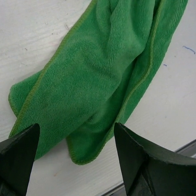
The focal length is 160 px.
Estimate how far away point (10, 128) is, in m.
0.170
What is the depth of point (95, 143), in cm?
19.3
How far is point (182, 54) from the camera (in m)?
0.216
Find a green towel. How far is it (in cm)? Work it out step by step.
Location: (103, 73)
Edges: (63, 39), (138, 102)
Span in pixels = √((138 − 63)² + (102 − 39)²) = 98 px
Physical span ≈ 11.4 cm
Depth = focal length × physical span ÷ span in pixels = 160 × 11.4 ÷ 98 = 18.6 cm
